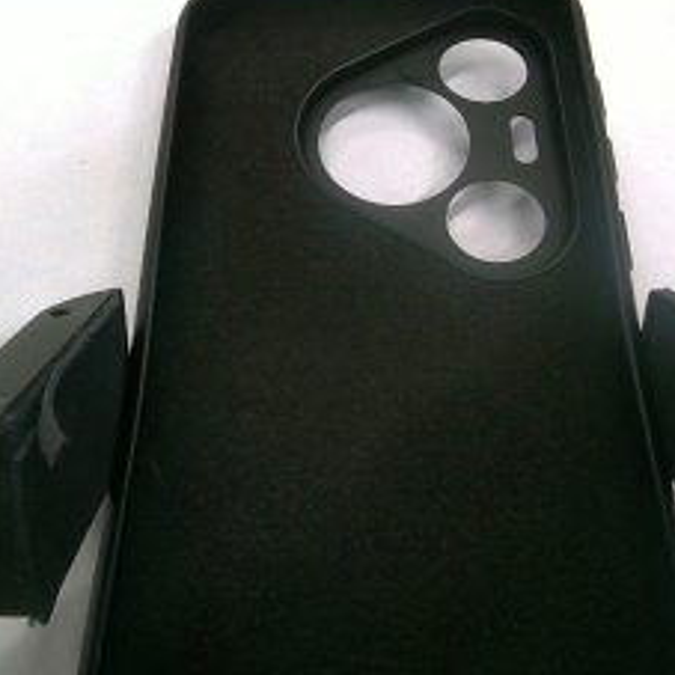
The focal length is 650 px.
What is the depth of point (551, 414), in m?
0.086
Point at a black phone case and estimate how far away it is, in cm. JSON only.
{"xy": [396, 506], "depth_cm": 8.0}
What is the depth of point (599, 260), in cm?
9.7
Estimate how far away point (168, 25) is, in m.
0.141
